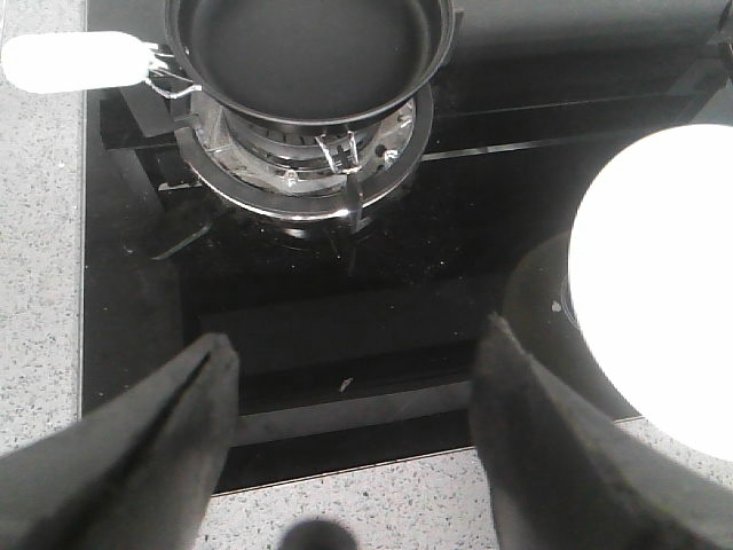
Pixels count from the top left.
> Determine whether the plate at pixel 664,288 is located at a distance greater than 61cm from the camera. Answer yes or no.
no
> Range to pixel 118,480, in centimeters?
approx. 7.0cm
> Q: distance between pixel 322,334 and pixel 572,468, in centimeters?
approx. 26.9cm
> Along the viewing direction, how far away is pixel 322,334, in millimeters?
approx. 340mm
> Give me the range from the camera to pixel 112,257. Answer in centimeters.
approx. 35.0cm
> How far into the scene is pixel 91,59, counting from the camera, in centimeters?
approx. 28.9cm
